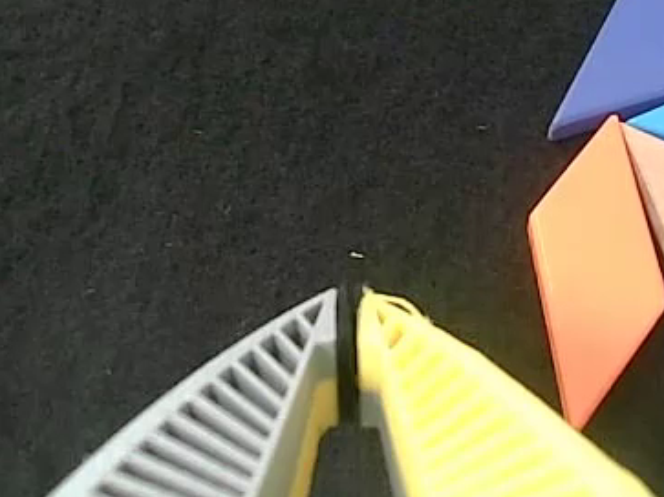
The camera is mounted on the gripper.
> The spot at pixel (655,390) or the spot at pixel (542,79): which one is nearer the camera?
the spot at pixel (655,390)
